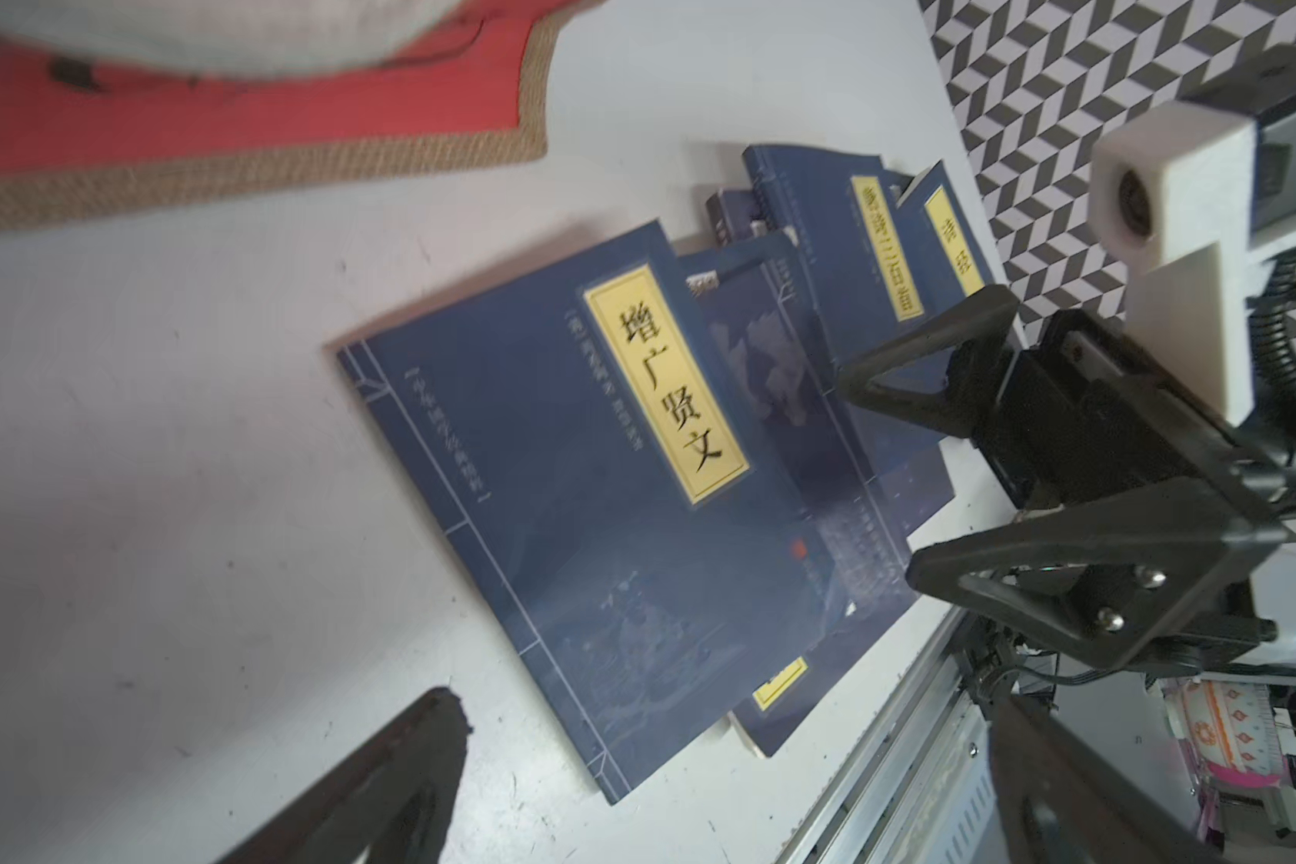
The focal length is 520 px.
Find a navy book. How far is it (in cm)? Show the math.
Position in the image: (558, 408)
Opposite edges: (496, 288), (740, 699)
Apparent size = √((740 - 496)² + (699 - 288)²) = 478 px
Physical size ≈ 18.9 cm
Distance from the camera = focal length × physical size / apparent size = 520 × 18.9 / 478 = 20.6 cm
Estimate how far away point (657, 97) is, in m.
0.319
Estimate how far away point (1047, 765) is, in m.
0.079
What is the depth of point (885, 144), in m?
0.508
